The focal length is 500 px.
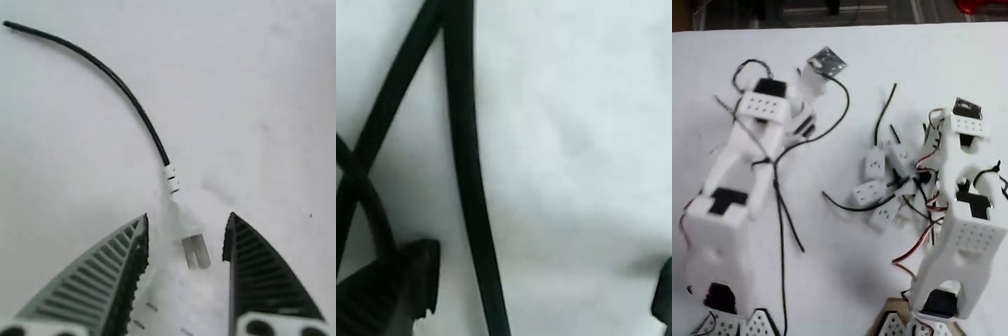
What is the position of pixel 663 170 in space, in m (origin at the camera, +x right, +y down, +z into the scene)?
(0.033, 0.001, 0.107)

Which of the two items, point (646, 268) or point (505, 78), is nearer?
point (505, 78)

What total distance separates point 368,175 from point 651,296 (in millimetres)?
75

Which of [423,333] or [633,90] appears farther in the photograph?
[423,333]

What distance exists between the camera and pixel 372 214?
0.354ft

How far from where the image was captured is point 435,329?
5.05 inches

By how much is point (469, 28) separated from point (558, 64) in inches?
0.70

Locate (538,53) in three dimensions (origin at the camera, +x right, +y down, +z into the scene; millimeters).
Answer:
(6, -21, 92)

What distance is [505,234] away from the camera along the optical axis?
114 millimetres

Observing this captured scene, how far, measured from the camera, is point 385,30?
88mm

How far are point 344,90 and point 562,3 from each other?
0.140 feet

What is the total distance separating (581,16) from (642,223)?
49mm

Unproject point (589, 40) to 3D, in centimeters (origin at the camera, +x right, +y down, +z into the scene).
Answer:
(1.5, -2.3, 9.2)

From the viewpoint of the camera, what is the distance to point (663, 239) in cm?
11.7

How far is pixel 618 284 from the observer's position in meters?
0.123

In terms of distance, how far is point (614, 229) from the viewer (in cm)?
11.4

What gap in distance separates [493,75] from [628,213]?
0.144ft

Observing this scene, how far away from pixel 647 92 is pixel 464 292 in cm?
6.3

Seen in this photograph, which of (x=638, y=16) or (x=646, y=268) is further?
(x=646, y=268)

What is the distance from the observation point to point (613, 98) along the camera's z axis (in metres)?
0.098

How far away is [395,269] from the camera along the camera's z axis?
0.111m
